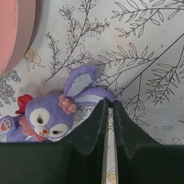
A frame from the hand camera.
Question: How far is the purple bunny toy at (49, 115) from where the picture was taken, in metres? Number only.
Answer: 0.151

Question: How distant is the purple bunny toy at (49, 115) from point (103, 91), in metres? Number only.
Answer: 0.041

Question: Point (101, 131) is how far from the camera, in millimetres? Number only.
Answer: 97

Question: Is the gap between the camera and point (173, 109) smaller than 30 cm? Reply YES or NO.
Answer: YES

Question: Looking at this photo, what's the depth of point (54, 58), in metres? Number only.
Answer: 0.161

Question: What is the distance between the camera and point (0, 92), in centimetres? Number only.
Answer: 21.3

